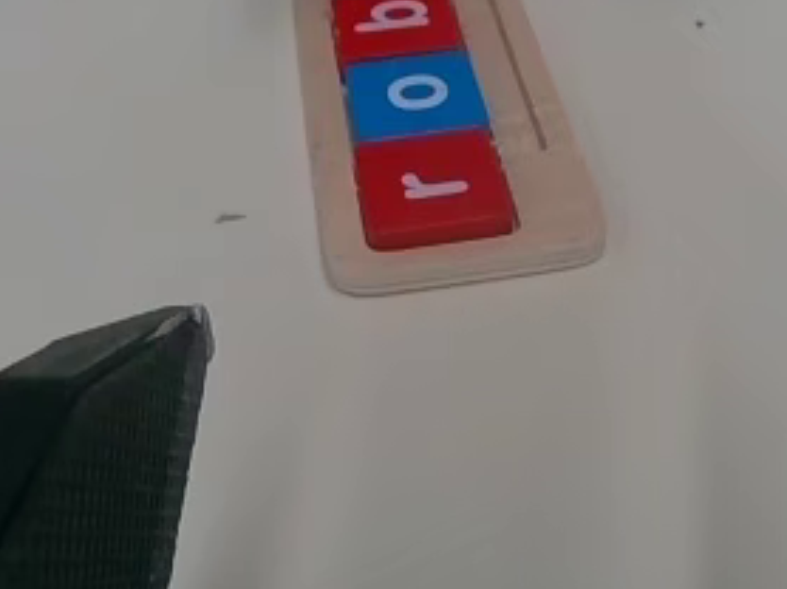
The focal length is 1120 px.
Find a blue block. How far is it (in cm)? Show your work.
Pixel: (397, 97)
Endpoints: (350, 103), (476, 89)
Span in pixels = √((476 - 350)² + (103 - 89)²) = 127 px
True span ≈ 3.2 cm
Depth = focal length · true span / span in pixels = 1120 · 3.2 / 127 = 28.2 cm
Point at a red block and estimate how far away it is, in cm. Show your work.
Pixel: (428, 191)
Endpoints: (362, 200), (505, 180)
Span in pixels = √((505 - 362)² + (200 - 180)²) = 144 px
True span ≈ 3.4 cm
Depth = focal length · true span / span in pixels = 1120 · 3.4 / 144 = 26.4 cm
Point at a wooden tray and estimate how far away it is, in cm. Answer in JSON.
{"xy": [561, 233], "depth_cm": 25.9}
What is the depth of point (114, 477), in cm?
8.0
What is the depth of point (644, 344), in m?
0.238
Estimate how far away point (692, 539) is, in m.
0.204
